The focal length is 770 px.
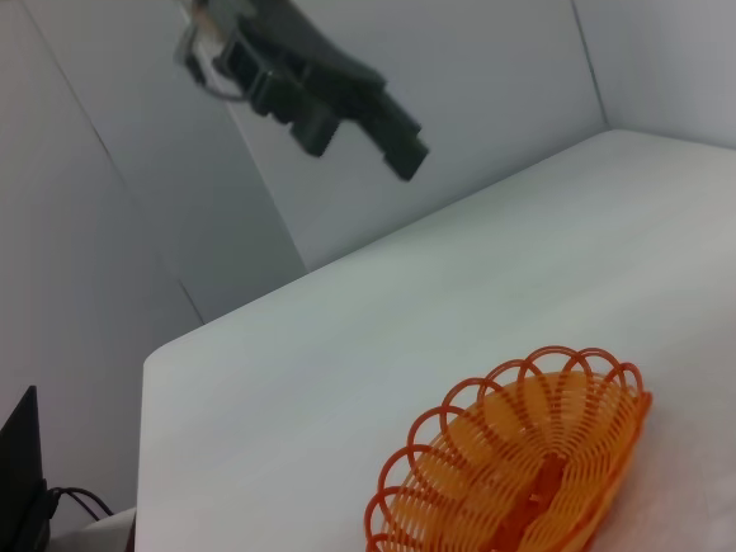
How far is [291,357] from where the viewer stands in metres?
0.690

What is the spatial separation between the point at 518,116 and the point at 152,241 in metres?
0.605

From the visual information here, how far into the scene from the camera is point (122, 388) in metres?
1.258

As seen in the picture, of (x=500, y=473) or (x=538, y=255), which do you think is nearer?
(x=500, y=473)

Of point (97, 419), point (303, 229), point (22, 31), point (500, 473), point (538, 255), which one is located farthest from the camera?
point (97, 419)

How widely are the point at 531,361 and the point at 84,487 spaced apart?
3.403 ft

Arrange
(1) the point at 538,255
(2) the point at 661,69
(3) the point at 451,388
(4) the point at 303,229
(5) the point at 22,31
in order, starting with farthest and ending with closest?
(5) the point at 22,31
(4) the point at 303,229
(2) the point at 661,69
(1) the point at 538,255
(3) the point at 451,388

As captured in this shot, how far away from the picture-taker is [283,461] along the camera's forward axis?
0.541 meters

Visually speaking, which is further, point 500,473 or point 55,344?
point 55,344

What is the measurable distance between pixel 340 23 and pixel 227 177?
16.90 inches

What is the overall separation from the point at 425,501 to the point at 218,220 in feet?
2.770

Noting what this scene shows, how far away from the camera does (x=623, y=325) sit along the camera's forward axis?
1.701 ft

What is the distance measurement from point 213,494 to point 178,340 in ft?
1.080

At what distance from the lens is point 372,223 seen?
890 mm

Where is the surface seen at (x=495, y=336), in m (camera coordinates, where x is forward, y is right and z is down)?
(0.574, 0.096, 0.046)

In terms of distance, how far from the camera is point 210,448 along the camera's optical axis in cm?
60.1

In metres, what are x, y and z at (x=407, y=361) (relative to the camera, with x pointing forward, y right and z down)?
(0.595, 0.031, 0.066)

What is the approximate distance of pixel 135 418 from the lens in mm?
1279

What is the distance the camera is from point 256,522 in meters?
0.490

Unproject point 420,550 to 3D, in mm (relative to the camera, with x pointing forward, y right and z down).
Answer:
(402, 27, 142)

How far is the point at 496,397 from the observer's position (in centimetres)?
46.4

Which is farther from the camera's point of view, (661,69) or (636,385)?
(661,69)

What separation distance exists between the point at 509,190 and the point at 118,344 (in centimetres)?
70.1
